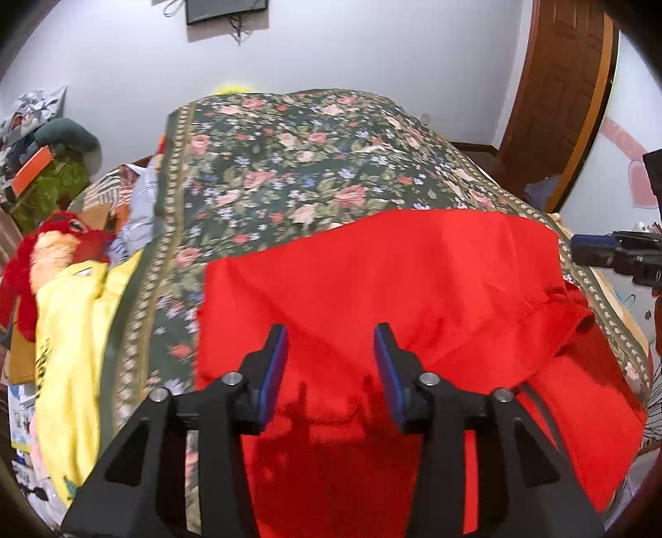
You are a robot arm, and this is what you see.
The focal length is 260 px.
Prompt: is there a large red garment here
Yes or no?
Response: yes

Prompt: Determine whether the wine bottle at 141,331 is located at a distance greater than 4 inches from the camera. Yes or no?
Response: I don't see a wine bottle.

Prompt: Checking: how far is the spot at 313,109 from my camera right now in inches? Answer in a sentence.
Response: I'd estimate 22.6 inches.

